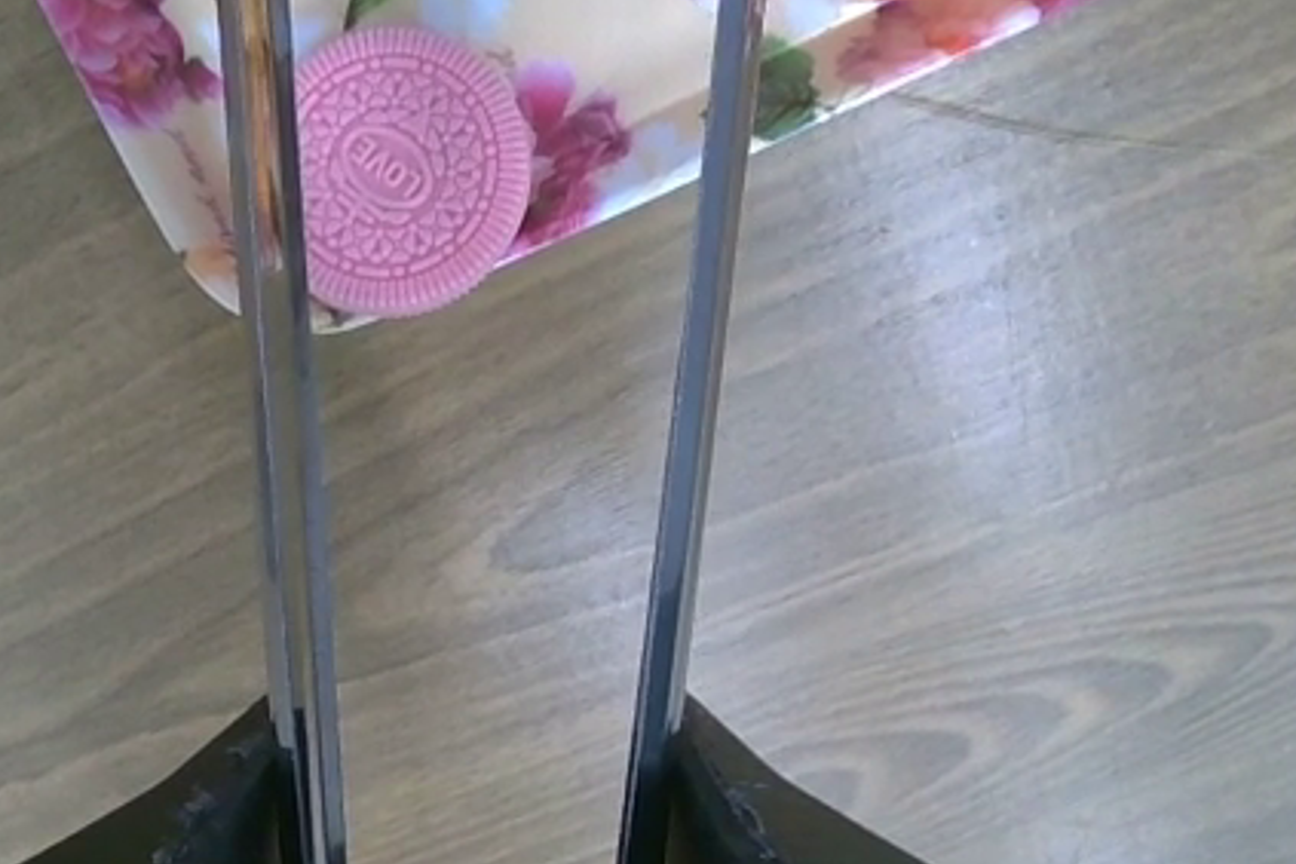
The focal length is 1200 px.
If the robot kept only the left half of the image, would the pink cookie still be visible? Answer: Yes
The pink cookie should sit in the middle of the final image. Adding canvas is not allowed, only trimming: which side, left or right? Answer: Right
